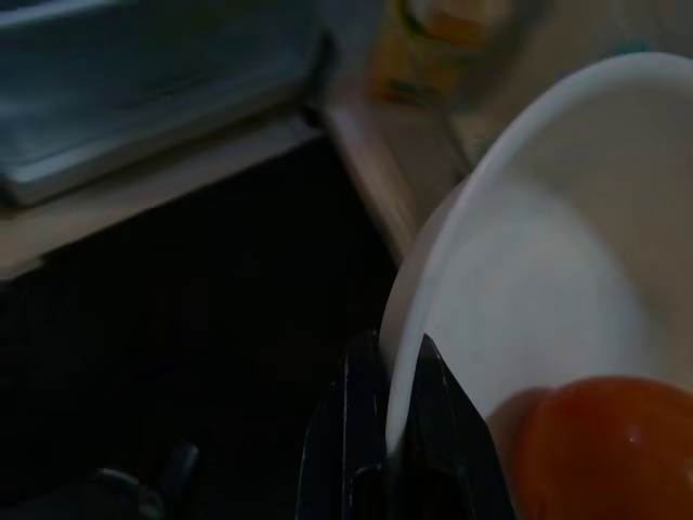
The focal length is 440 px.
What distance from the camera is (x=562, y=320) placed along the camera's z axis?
14.2 centimetres

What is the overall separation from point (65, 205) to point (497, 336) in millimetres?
640

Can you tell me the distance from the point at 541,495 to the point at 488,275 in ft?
0.19

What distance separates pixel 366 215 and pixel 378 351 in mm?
640

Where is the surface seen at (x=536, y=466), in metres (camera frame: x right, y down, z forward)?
(0.049, 0.054, 0.113)

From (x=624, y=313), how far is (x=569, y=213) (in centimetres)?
4.5

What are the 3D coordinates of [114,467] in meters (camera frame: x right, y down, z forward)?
(-0.293, 0.262, 0.543)

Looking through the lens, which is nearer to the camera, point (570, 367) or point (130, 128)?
point (570, 367)

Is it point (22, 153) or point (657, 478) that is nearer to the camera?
point (657, 478)

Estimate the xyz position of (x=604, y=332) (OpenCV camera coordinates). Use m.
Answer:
(0.087, 0.025, 0.148)

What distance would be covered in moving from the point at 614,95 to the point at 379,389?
76 millimetres

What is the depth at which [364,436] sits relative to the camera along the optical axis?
67 mm

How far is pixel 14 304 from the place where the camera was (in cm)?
54.6

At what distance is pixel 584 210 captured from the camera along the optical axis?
0.446 ft

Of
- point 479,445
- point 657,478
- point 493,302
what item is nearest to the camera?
point 479,445

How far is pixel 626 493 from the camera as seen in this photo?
3.83 inches

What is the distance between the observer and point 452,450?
0.215ft

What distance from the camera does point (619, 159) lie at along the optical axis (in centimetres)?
12.4

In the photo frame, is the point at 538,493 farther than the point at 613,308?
No

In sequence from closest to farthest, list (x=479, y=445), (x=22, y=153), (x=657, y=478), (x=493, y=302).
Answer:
(x=479, y=445) → (x=657, y=478) → (x=493, y=302) → (x=22, y=153)

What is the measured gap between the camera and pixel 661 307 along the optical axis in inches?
6.06

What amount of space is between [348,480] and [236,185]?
0.65 m

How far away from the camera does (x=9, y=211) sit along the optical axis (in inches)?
22.29
